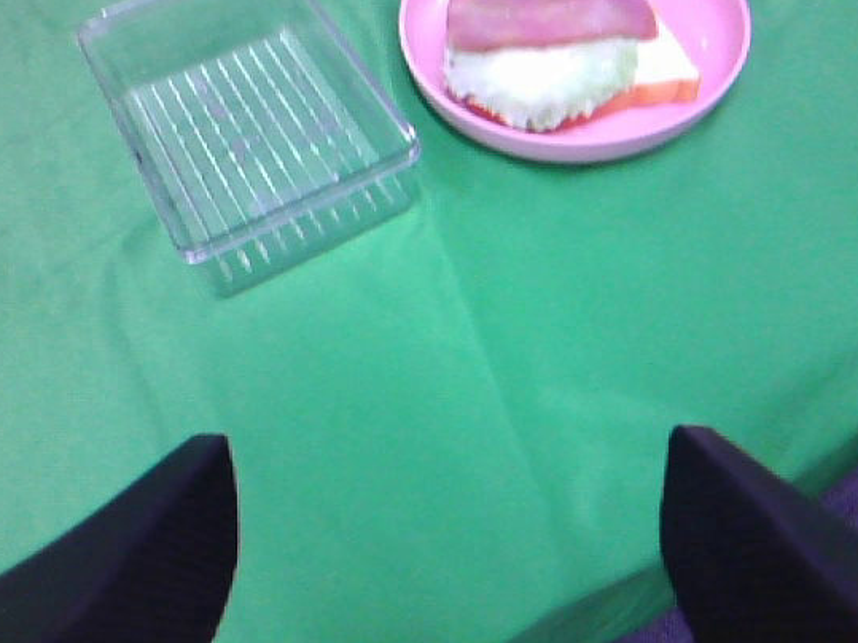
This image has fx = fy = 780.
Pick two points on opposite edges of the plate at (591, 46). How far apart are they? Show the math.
Physical span ~ 20.2 cm
Edge pixels: (401, 46), (748, 46)
Span in the image = 748 - 401 = 347 px
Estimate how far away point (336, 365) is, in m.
0.393
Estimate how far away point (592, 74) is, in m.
0.457
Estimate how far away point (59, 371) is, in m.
0.397
